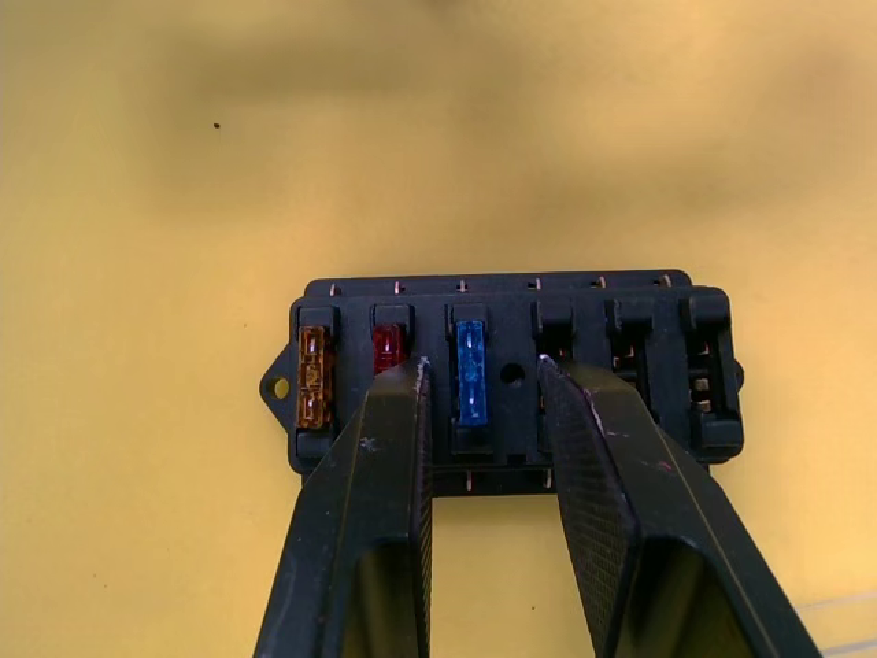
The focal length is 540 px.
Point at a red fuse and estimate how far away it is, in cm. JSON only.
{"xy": [388, 347], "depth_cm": 10.6}
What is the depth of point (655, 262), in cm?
14.6
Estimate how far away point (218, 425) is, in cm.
13.2
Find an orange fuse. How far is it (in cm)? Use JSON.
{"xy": [315, 377], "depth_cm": 10.4}
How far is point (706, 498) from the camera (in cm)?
6.2
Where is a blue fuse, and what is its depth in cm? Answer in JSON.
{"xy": [469, 372], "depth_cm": 10.3}
